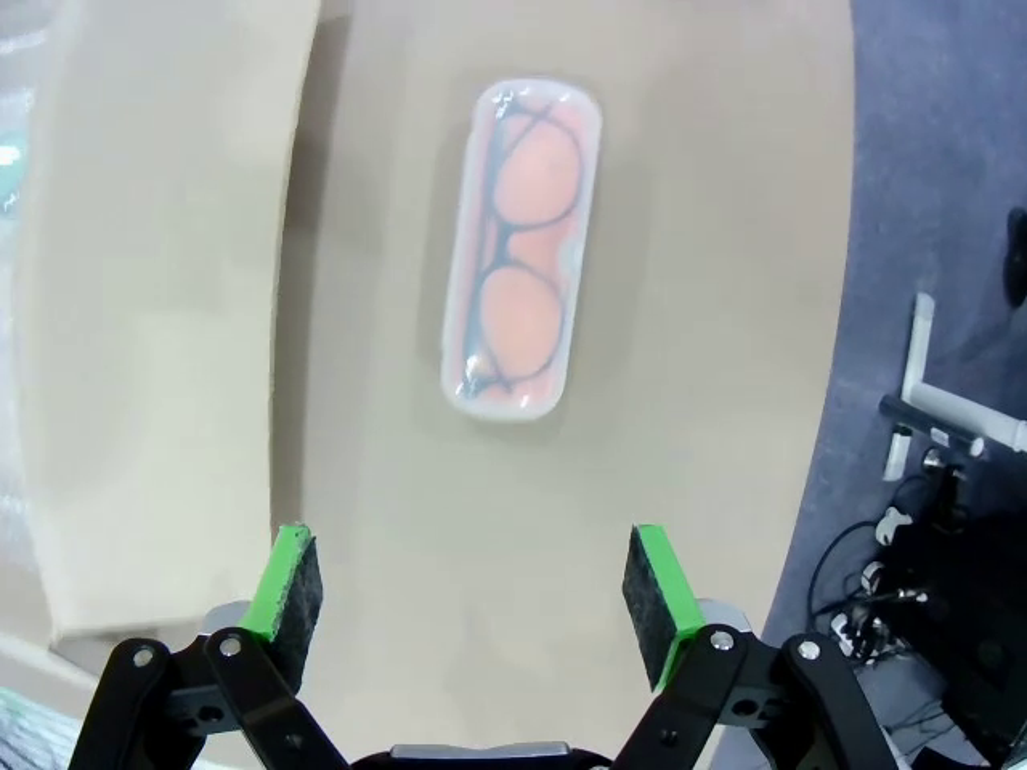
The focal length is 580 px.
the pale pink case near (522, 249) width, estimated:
65 mm
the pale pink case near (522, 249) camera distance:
286 mm
